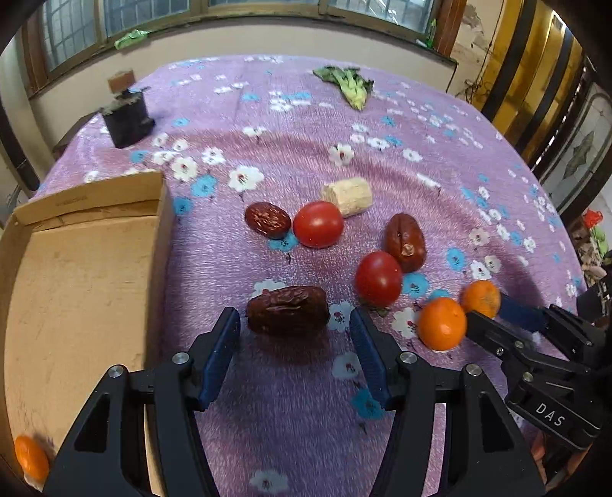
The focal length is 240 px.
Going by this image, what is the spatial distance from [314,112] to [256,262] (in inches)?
8.73

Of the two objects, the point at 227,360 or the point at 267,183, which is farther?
the point at 267,183

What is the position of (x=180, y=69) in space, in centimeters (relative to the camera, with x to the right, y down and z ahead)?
(-25.7, -40.9, 36.8)

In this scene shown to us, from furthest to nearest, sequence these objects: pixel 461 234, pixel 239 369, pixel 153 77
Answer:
pixel 153 77
pixel 461 234
pixel 239 369

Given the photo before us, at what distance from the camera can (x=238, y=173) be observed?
17.7 centimetres

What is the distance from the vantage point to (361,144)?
230 millimetres

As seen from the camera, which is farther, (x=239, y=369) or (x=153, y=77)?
(x=153, y=77)

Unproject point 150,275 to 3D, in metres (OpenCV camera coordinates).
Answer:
(-0.071, 0.012, 0.100)

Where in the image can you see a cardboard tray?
(77, 290)

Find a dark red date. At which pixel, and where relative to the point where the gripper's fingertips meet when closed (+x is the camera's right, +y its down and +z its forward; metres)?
(287, 311), offset (-0.003, -0.005, -0.016)

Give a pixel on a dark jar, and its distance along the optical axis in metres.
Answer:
(126, 118), 0.183 metres

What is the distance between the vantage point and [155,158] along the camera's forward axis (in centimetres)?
18.0

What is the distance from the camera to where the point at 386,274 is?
0.404ft

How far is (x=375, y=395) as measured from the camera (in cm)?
7.2

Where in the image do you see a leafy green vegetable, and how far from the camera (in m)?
(350,85), 0.291 m

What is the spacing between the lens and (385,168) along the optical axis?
0.184m

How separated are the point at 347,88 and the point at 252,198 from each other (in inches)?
10.20

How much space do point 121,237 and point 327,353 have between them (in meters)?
0.166

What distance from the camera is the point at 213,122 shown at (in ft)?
0.769

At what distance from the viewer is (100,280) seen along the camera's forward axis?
0.125m

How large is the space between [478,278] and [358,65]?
563mm
